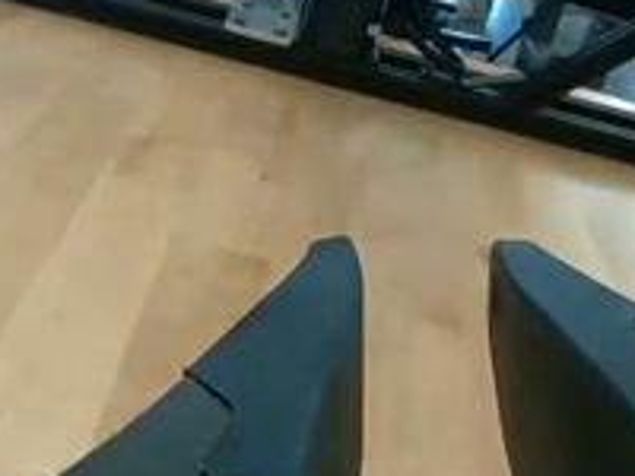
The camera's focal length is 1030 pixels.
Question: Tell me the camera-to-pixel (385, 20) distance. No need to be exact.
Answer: about 75 cm

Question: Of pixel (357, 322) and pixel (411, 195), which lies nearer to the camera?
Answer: pixel (357, 322)

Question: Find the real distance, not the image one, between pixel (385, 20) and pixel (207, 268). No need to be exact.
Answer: about 34 cm

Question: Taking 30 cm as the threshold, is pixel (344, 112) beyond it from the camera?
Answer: yep

